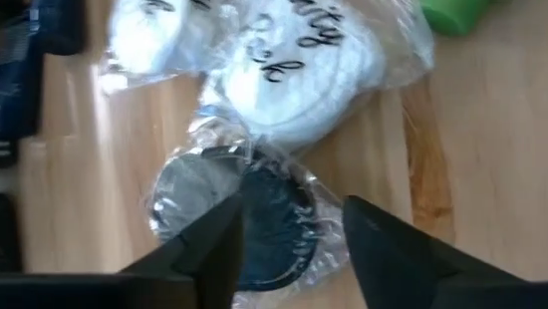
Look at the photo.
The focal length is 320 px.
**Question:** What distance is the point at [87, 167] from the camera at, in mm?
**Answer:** about 231 mm

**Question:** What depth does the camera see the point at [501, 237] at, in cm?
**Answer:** about 14.4 cm

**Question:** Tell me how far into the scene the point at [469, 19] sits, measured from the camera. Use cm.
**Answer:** about 13.5 cm

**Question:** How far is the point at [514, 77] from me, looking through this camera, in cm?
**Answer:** about 14.2 cm

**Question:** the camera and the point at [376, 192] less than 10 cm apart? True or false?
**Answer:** false

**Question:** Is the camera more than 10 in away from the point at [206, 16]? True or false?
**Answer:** false

